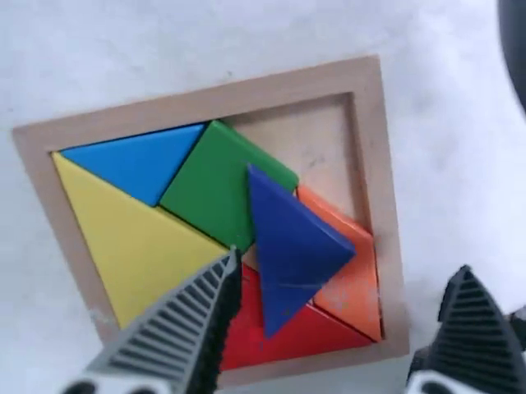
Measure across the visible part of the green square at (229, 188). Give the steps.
Actual span: about 3.6 cm
Endpoints: (202, 232), (257, 146)
Span in pixels = sqrt((257 - 202)^2 + (232 - 146)^2) = 102 px
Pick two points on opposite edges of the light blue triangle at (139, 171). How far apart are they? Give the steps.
Actual span: about 2.3 cm
Endpoints: (133, 136), (145, 202)
Span in pixels = sqrt((145 - 133)^2 + (202 - 136)^2) = 67 px
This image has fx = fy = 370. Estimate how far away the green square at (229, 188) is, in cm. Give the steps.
Depth = focal length * actual span / span in pixels = 370 * 3.6 / 102 = 13.1 cm
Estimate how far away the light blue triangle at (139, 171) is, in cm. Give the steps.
Depth = focal length * actual span / span in pixels = 370 * 2.3 / 67 = 12.7 cm
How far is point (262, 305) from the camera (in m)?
0.141
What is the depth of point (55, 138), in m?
0.122
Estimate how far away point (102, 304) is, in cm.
14.1
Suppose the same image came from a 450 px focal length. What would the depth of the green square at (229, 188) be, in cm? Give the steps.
Depth = focal length * actual span / span in pixels = 450 * 3.6 / 102 = 15.9 cm
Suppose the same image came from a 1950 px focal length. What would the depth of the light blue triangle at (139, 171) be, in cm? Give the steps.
Depth = focal length * actual span / span in pixels = 1950 * 2.3 / 67 = 66.9 cm
